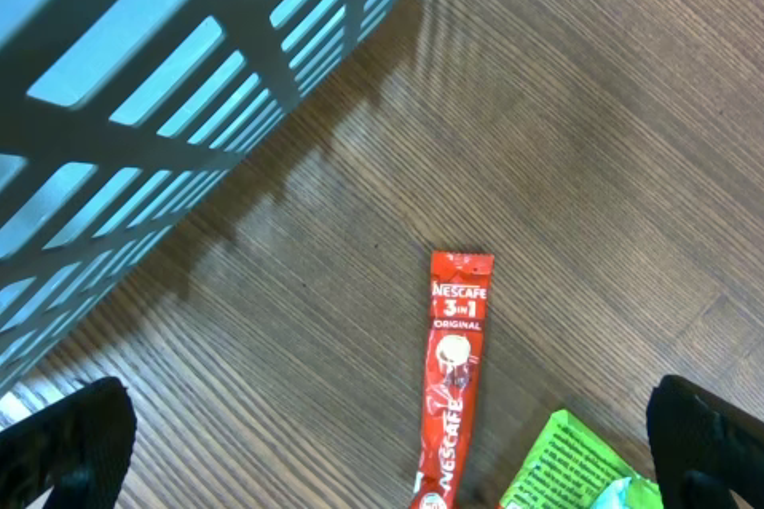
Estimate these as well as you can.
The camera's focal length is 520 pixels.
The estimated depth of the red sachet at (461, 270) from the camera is 11.2 inches.
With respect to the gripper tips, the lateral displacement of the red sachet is 1.5 inches right.
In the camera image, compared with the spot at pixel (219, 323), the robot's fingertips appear lower.
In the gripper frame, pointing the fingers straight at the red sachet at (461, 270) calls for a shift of 1.5 inches right and 3.0 inches down.
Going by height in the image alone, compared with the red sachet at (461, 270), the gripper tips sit lower.
